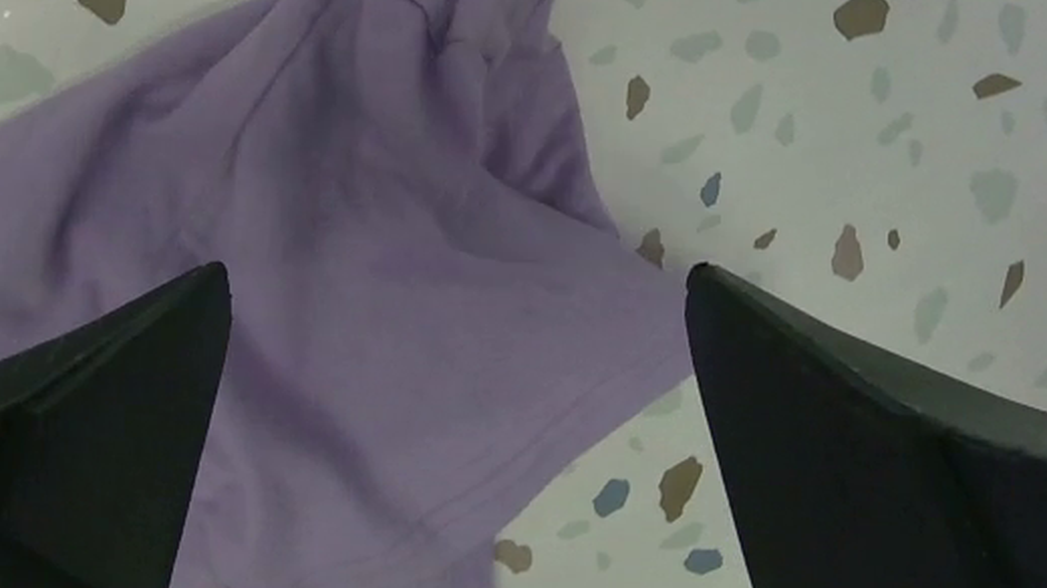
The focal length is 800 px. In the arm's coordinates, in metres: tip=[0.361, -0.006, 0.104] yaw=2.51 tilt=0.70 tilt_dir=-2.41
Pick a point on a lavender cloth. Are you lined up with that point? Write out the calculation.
Lavender cloth: at (359, 137)
Going straight down, the gripper lands at: (410, 197)
Offset right in the picture: about -0.014 m
Offset up in the picture: about 0.018 m
Picture right, in the arm's axes = (cos(yaw), sin(yaw)) = (cos(2.51), sin(2.51)) = (-0.807, 0.590)
Picture up, in the arm's axes = (-sin(yaw), cos(yaw)) = (-0.590, -0.807)
Move = offset right * picture right + offset up * picture up = -0.014 * (-0.807, 0.590) + 0.018 * (-0.590, -0.807) = (0.001, -0.023) m
New position = tip + move = (0.361, -0.006) + (0.001, -0.023) = (0.362, -0.029) m
Distance to move = sqrt(0.001^2 + (-0.023)^2) = 0.023 m
Lined up (within 0.02 m)? 0.023 >= 0.02, so no
